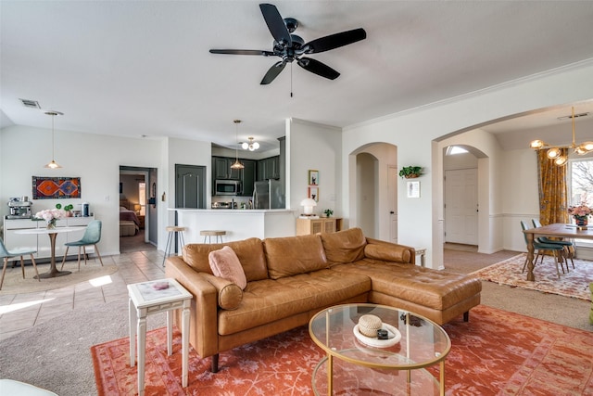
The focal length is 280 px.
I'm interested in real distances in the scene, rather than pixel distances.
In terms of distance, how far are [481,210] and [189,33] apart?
23.8 feet

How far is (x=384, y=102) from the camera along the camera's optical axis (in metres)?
4.48

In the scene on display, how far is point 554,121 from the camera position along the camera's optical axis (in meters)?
5.70

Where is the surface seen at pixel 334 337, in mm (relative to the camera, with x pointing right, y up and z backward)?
(254, -939, -1914)

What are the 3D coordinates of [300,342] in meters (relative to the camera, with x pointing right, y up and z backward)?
(0.04, -1.29, -2.53)

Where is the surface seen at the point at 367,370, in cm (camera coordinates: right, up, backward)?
(53, -129, -212)

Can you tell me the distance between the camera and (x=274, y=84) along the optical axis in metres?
3.72

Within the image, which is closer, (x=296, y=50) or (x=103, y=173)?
(x=296, y=50)

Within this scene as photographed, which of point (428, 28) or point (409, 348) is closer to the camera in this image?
point (409, 348)

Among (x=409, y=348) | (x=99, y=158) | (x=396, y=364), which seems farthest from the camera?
(x=99, y=158)

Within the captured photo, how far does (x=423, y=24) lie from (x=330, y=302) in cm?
262

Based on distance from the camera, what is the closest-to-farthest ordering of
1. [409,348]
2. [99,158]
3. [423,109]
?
[409,348], [423,109], [99,158]

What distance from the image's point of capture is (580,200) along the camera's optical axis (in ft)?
20.7

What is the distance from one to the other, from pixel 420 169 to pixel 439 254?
4.95 ft

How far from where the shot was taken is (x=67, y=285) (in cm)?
425

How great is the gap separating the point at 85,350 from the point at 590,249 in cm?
877

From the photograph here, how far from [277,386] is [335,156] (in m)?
4.74

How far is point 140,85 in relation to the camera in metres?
3.73

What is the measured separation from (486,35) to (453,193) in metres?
6.27

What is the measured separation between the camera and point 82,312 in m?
3.22

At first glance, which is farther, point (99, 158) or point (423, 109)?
point (99, 158)

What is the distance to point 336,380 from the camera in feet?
6.59

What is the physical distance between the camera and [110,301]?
11.7ft
